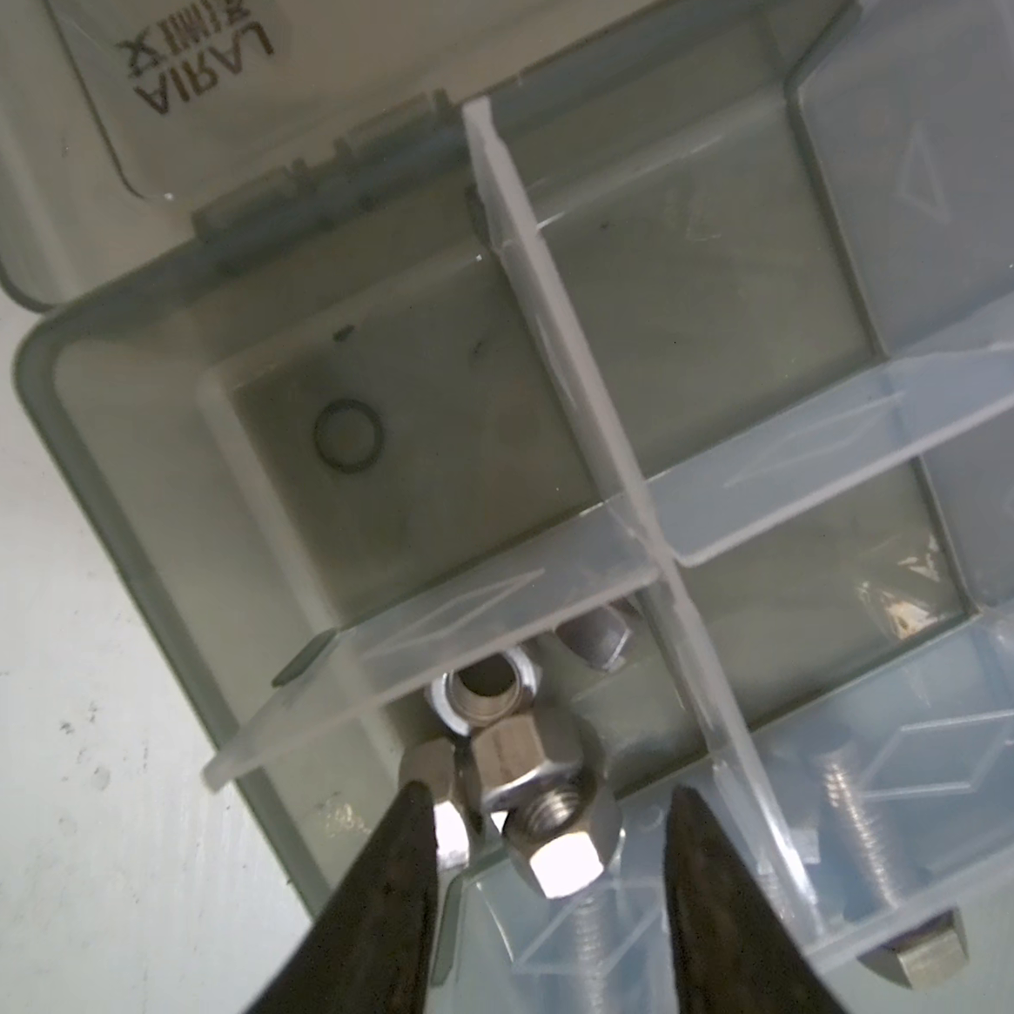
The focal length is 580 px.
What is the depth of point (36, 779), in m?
0.14
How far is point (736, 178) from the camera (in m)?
0.13
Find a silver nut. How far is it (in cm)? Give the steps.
Location: (563, 830)
Edge pixels: (516, 866), (619, 806)
Apparent size = sqrt((619 - 516)^2 + (866 - 806)^2) = 119 px
Real size: about 2.5 cm
Depth = focal length * real size / apparent size = 580 * 2.5 / 119 = 12.2 cm
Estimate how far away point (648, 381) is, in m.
0.13
